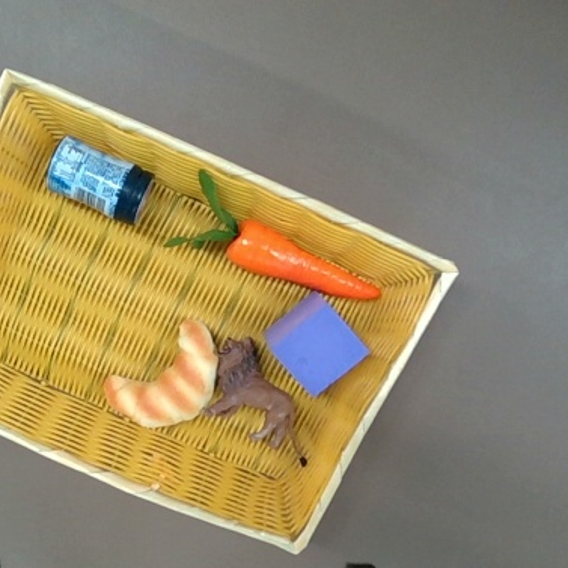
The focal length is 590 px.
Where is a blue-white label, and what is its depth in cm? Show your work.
Position in the image: (85, 174)
Opposite edges: (52, 160), (120, 189)
Span in pixels = sqrt((120 - 52)**2 + (189 - 160)**2) = 74 px
Actual span ~ 5.8 cm
Distance from the camera = focal length * actual span / span in pixels = 590 * 5.8 / 74 = 46.2 cm
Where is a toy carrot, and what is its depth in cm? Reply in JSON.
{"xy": [259, 249], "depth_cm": 49.4}
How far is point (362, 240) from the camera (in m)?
0.471
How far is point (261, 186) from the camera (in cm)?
45.2
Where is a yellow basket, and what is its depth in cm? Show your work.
Position in the image: (58, 297)
Opposite edges: (94, 476), (233, 164)
Span in pixels = sqrt((233 - 94)**2 + (476 - 164)**2) = 342 px
Actual span ~ 28.9 cm
Distance from the camera = focal length * actual span / span in pixels = 590 * 28.9 / 342 = 49.9 cm
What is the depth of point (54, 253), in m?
0.535
